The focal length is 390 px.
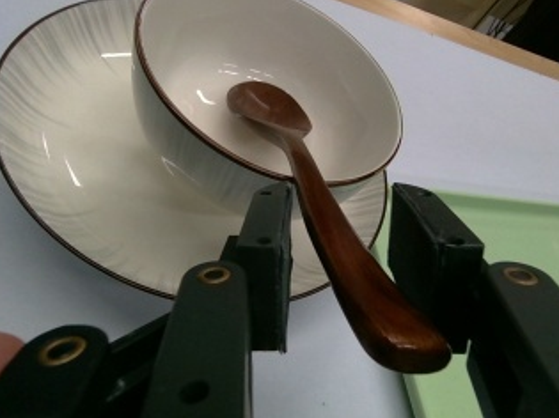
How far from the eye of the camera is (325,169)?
187 millimetres

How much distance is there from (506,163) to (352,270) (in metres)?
0.327

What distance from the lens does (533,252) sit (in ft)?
0.908

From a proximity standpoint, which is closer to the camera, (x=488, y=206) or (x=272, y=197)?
(x=272, y=197)

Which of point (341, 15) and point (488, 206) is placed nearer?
point (488, 206)

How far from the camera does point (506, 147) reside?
1.154ft

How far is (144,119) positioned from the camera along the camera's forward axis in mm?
148

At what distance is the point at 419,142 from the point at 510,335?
26.4cm

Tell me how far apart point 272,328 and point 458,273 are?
3.9 cm

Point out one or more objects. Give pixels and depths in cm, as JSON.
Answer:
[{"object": "handle", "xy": [336, 245], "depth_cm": 8.3}, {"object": "saucer", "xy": [59, 156], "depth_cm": 17.3}]

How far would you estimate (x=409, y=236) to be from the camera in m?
0.092

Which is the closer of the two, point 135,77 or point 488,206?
point 135,77

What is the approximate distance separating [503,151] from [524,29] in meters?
1.338

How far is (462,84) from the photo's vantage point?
385mm

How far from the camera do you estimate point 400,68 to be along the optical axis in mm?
353

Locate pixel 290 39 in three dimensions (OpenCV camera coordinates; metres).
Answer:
(0.006, -0.087, 0.197)

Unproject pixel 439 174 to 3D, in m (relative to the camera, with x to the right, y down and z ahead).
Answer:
(0.124, -0.027, 0.290)

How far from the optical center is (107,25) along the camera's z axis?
0.668 ft
